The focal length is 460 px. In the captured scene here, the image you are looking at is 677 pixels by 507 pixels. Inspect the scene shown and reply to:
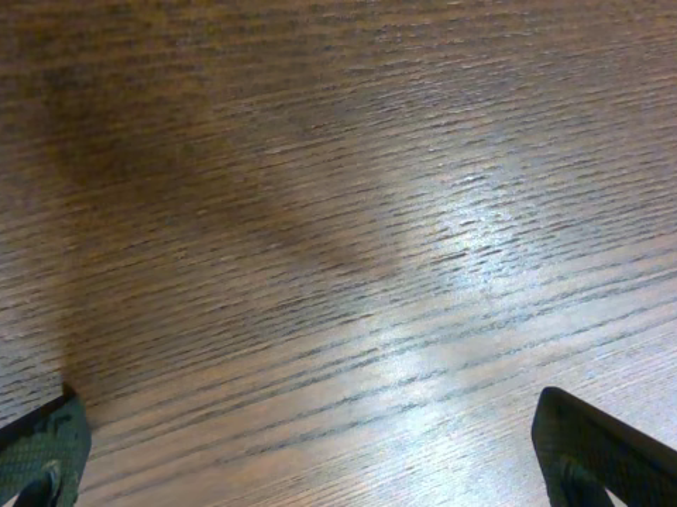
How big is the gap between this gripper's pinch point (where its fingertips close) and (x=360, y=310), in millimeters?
28

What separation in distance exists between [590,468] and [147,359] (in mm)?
86

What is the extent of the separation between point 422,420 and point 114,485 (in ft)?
0.275

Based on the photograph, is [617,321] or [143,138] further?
[617,321]

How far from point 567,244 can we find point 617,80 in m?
0.042

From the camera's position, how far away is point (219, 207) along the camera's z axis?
3.47 inches

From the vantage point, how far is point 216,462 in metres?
0.114

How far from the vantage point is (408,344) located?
122 mm

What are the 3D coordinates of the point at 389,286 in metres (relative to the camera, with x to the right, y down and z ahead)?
(0.012, 0.008, 0.112)

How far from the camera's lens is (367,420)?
128mm

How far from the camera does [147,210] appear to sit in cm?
8.3

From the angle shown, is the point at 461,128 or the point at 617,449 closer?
the point at 617,449

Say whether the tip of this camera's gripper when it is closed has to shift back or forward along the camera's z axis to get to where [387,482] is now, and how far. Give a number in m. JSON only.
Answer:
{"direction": "forward", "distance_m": 0.047}

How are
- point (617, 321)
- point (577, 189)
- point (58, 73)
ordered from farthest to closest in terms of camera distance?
point (617, 321)
point (577, 189)
point (58, 73)

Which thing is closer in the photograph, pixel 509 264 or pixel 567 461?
pixel 567 461

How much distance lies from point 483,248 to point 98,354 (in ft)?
0.304

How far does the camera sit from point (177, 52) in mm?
75

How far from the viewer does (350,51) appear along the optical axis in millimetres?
86

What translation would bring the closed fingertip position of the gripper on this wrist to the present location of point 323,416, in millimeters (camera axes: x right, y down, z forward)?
(2, 9, 26)

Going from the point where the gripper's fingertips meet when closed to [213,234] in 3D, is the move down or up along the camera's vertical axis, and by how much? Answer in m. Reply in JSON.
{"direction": "up", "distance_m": 0.038}

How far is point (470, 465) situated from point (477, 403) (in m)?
0.028

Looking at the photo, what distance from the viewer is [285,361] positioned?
10.9 cm

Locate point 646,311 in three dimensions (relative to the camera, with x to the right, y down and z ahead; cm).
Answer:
(10.2, 2.0, 15.7)

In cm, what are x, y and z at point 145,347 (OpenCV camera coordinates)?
(-4.0, 2.0, 9.4)

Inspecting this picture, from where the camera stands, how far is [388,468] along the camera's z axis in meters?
0.140

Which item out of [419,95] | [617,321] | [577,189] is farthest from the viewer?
[617,321]
